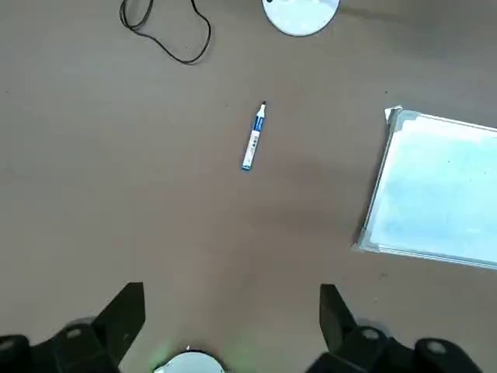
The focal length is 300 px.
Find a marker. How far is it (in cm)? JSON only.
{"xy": [253, 138], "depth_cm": 58.1}
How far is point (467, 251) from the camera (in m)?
0.66
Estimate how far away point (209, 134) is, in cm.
58.7
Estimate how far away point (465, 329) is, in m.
0.71
